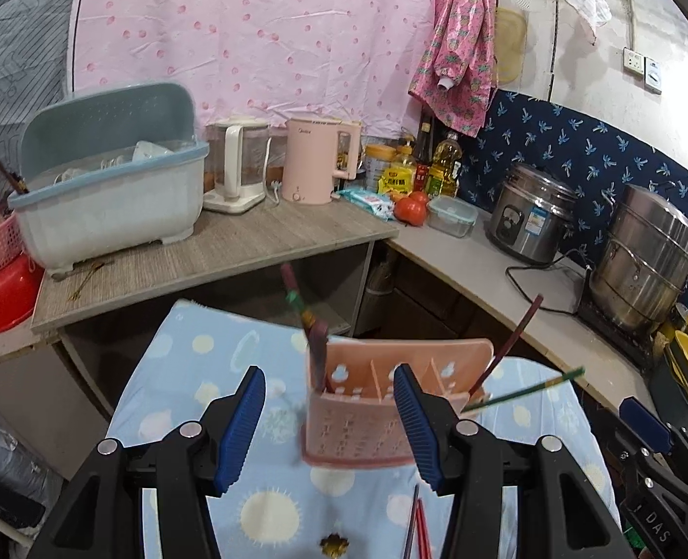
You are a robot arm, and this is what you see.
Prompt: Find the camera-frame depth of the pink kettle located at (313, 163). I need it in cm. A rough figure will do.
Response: 73 centimeters

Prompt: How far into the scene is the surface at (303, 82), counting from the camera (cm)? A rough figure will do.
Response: 74 centimeters

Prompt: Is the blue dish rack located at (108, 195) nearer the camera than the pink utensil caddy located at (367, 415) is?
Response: no

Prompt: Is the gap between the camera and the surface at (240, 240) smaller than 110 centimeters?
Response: yes

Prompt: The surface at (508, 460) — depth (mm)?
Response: 63 millimeters

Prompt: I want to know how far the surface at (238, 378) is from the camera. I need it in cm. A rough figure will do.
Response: 37 centimeters

